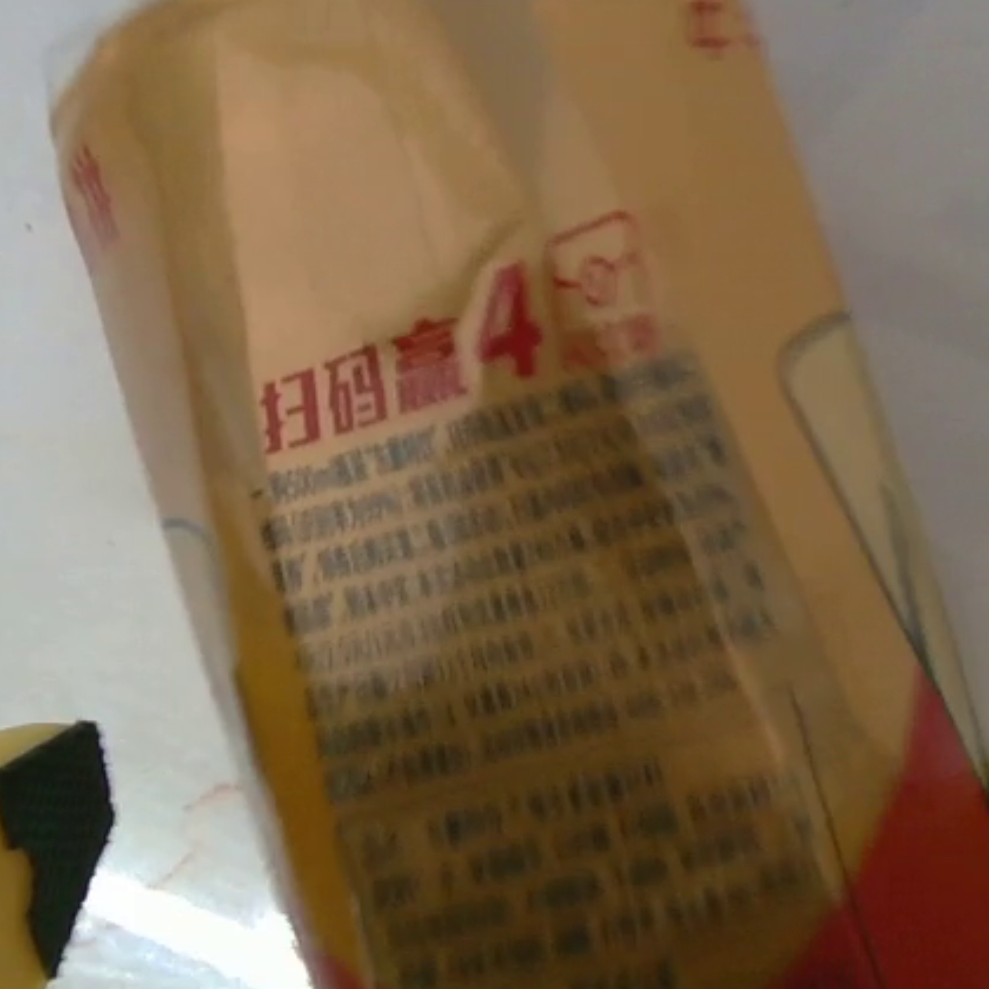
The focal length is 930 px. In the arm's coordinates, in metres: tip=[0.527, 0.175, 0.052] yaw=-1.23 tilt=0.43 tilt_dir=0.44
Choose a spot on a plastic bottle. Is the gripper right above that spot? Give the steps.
Plastic bottle: pixel (505, 488)
Going straight down, the gripper lands at: (557, 771)
Error right in the picture ≈ -0.003 m
Error up in the picture ≈ 0.032 m
Picture right, in the arm's axes = (cos(yaw), sin(yaw)) = (cos(-1.23), sin(-1.23)) = (0.334, -0.942)
Picture up, in the arm's axes = (-sin(yaw), cos(yaw)) = (0.942, 0.334)
Move = error right × picture right + error up × picture up = -0.003 × (0.334, -0.942) + 0.032 × (0.942, 0.334) = (0.029, 0.014) m
Target = tip + move = (0.527, 0.175) + (0.029, 0.014) = (0.556, 0.189) m
Length of the move = √(0.029² + 0.014²) = 0.032 m
Lined up (within 0.02 m)? 0.032 ≥ 0.02, so no
